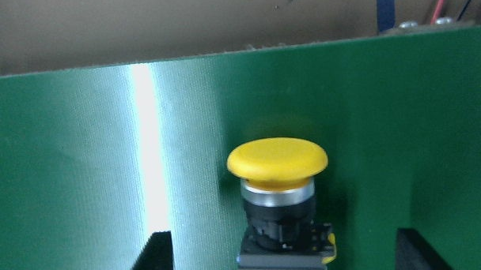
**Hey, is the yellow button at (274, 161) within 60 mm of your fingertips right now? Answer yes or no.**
yes

